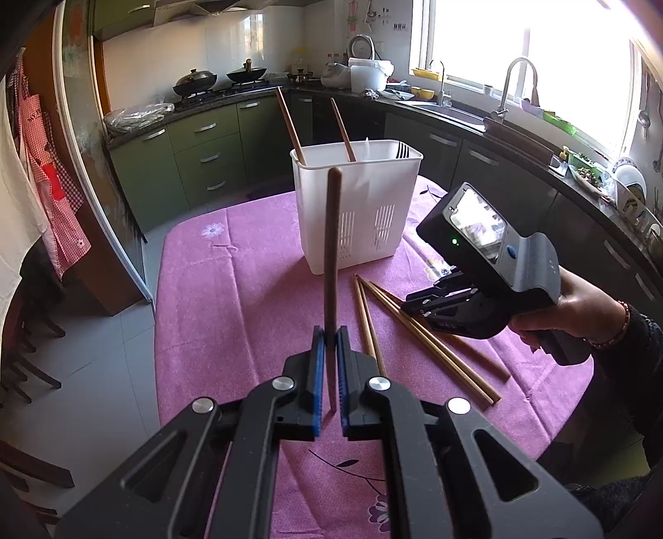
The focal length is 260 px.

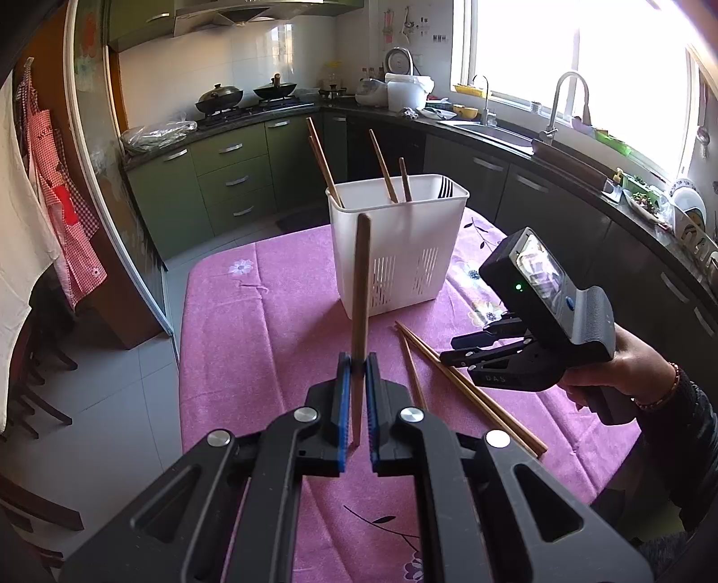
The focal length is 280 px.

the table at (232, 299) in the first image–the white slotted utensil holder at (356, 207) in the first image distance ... 19.3 centimetres
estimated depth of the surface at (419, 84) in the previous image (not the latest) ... 123.2 centimetres
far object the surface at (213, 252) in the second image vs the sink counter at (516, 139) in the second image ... the surface at (213, 252) in the second image
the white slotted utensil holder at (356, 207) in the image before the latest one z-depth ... 27.7 centimetres
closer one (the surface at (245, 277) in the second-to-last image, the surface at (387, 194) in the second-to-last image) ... the surface at (387, 194) in the second-to-last image
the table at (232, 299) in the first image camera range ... 31.5 centimetres
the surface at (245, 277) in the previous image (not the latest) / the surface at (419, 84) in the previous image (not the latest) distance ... 165.2 centimetres
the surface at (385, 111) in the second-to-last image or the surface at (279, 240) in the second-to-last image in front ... the surface at (279, 240) in the second-to-last image
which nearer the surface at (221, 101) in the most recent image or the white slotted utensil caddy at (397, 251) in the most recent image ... the white slotted utensil caddy at (397, 251) in the most recent image
